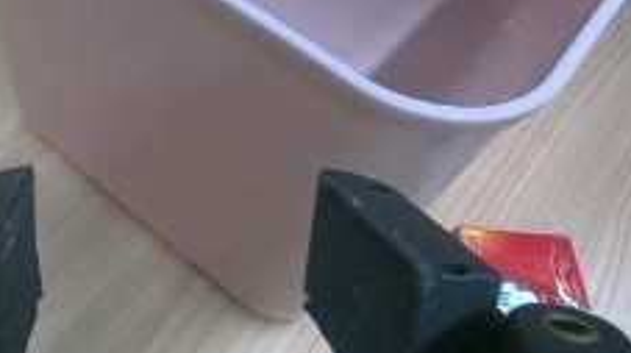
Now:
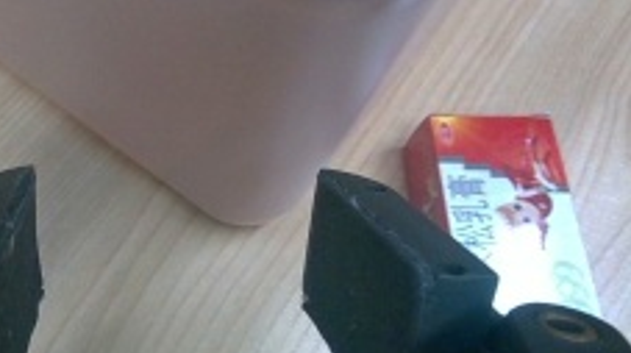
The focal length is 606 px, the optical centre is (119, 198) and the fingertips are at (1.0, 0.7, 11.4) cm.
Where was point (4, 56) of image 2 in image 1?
[55, 137]
